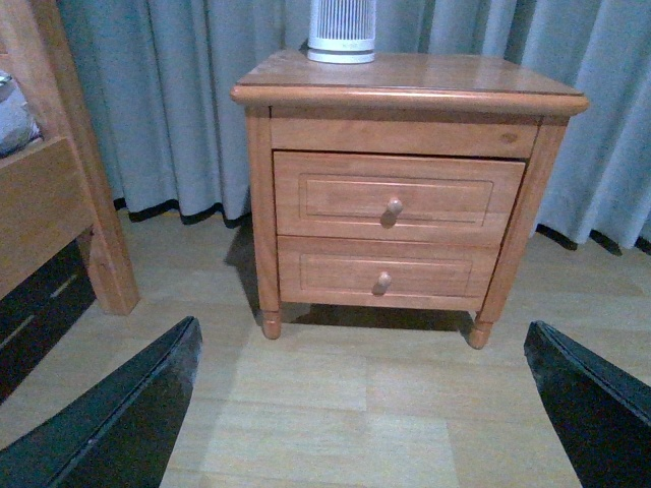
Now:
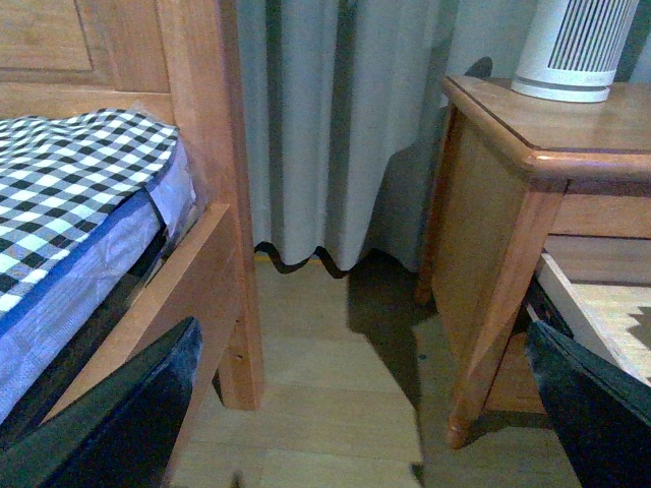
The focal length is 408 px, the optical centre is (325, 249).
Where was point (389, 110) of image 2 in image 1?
hidden
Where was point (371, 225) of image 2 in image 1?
hidden
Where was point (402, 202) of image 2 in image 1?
hidden
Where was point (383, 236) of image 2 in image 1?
hidden
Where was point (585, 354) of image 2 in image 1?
on the gripper
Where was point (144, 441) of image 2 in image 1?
on the gripper
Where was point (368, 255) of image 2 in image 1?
hidden
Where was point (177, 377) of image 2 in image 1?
on the gripper
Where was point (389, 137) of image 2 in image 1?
hidden
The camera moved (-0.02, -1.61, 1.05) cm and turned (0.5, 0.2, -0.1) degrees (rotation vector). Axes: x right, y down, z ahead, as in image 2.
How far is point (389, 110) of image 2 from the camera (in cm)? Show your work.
Same point in image 1: hidden, so can't triangulate
Depth ≈ 81.3 cm
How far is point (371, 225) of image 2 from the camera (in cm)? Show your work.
Same point in image 1: hidden, so can't triangulate
Depth ≈ 96.2 cm
